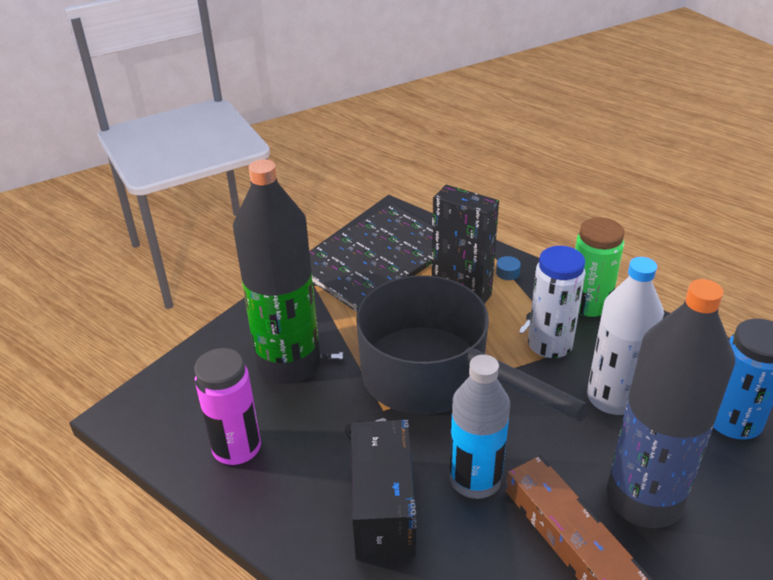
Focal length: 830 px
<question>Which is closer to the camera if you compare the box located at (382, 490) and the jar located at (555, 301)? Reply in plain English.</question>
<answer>Of the two, the box located at (382, 490) and the jar located at (555, 301), the one nearest the camera is the box.</answer>
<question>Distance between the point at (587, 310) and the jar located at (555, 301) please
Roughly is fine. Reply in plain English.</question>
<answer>Measured point to point, the point at (587, 310) and the jar located at (555, 301) are 14 centimetres apart.</answer>
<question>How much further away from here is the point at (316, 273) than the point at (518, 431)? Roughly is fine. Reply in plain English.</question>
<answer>The depth of the point at (316, 273) minus the depth of the point at (518, 431) comes out to 23 centimetres.</answer>
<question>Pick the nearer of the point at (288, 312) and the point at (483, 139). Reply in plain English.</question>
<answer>Of the point at (288, 312) and the point at (483, 139), the camera is closer to the point at (288, 312).</answer>
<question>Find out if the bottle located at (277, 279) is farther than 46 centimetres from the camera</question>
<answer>yes</answer>
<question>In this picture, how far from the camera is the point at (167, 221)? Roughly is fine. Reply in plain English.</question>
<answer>The distance between the lens and the point at (167, 221) is 302 centimetres.</answer>
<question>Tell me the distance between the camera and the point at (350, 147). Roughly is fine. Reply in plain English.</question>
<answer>The point at (350, 147) has a depth from the camera of 341 centimetres.</answer>
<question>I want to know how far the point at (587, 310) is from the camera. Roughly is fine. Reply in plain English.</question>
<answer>The camera is separated from the point at (587, 310) by 118 centimetres.</answer>
